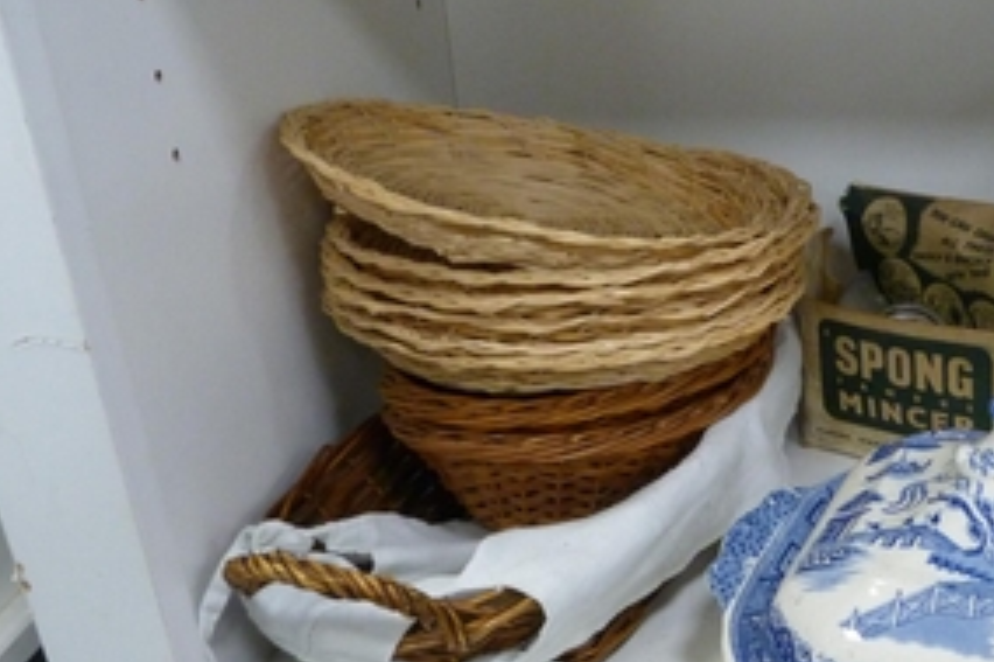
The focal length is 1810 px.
Estimate the distance from the camera to the white linen cloth @ 530,569. In cm, please. Leave out the unit. -> 81.1
Tell me the distance from the viewpoint to the stack of wicker baskets @ 540,309. In cm, please. Leave out the unit. -> 80.5
how far away is the basket handle @ 390,597 from the camera in this shot
In cm, please. Leave out the unit. -> 76.4
Give the depth of the woven wicker basket @ 540,183 relative to the camera. In cm, please. Leave out the unit. -> 98.1
